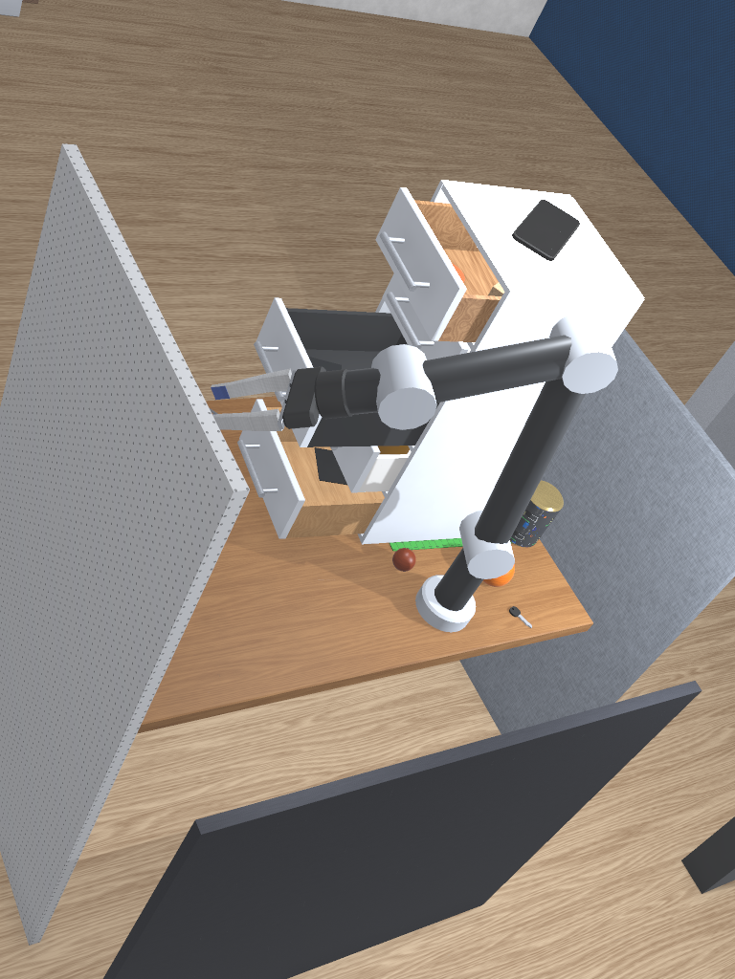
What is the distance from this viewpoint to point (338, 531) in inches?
79.25

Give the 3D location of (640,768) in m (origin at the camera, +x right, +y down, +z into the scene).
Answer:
(0.663, 0.677, 2.925)

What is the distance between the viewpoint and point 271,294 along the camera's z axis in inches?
143.12

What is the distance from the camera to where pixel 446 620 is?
1958 millimetres

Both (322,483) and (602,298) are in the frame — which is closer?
(602,298)

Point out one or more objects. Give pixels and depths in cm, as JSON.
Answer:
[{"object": "can", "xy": [538, 515], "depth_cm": 212.6}, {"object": "phone", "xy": [545, 229], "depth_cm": 180.4}]

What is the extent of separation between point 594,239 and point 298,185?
2405mm

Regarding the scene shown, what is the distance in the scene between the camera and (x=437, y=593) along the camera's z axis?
1.971m

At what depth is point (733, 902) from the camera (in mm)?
2759

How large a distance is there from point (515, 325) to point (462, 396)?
0.229 metres

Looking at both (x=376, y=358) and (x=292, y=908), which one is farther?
(x=292, y=908)

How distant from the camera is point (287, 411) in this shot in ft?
5.049

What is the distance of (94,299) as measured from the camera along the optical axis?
1.565m

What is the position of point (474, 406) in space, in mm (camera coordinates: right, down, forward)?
(164, -127, 1848)

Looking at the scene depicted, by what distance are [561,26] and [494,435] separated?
166.83 inches

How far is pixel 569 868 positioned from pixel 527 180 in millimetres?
2957

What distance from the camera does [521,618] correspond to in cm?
206.6

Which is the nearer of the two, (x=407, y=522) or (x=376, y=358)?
(x=376, y=358)
